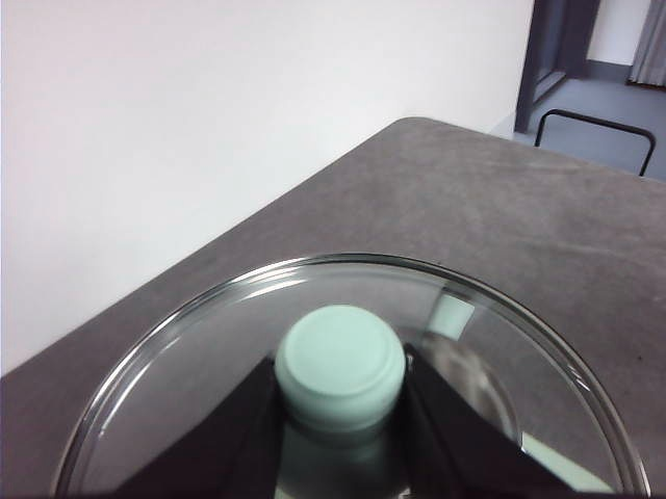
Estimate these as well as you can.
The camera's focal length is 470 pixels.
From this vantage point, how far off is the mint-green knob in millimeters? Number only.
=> 105
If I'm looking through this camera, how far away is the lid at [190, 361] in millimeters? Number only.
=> 169
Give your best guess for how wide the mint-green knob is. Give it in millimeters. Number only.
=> 29
